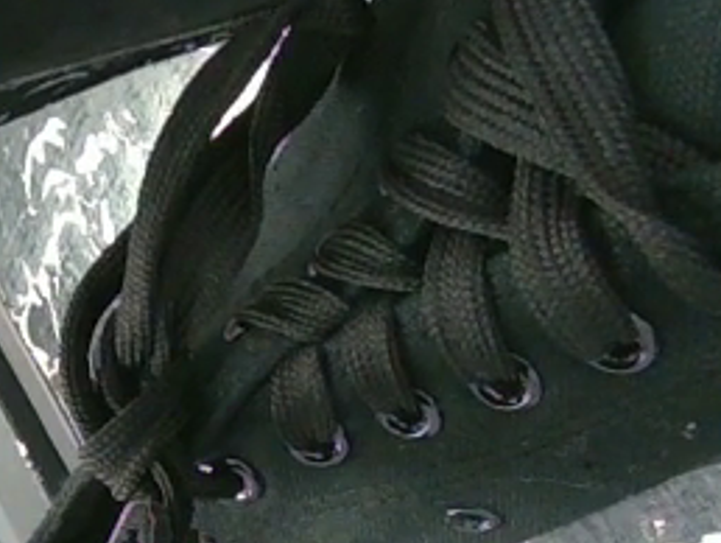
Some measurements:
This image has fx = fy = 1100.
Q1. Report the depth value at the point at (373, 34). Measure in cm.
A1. I'd say 16 centimeters.

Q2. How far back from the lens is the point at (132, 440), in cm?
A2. It's about 15 centimeters away.

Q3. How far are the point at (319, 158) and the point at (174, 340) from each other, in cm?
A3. About 3 centimeters, straight-line.

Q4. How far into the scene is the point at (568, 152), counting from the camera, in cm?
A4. It's 12 centimeters away.

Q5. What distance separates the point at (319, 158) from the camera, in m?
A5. Somewhere near 0.17 meters.

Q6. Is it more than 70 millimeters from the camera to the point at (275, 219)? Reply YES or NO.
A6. YES

